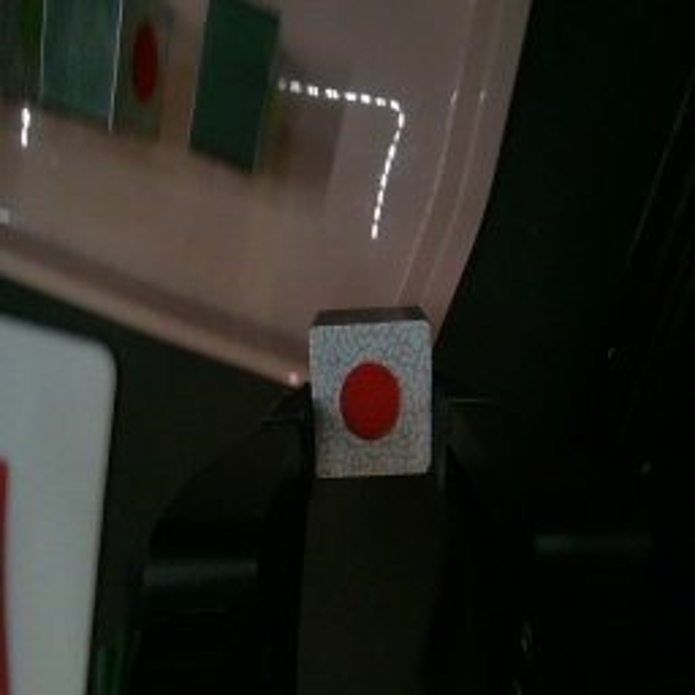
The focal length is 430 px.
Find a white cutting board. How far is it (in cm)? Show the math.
Location: (55, 389)
Edges: (9, 506), (101, 506)
Size in pixels = 101 - 9 = 92 px
True size ≈ 3.9 cm
Depth = focal length * true size / size in pixels = 430 * 3.9 / 92 = 18.2 cm
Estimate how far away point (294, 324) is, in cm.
18.2
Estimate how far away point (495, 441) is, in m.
0.095
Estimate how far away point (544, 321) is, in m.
0.193
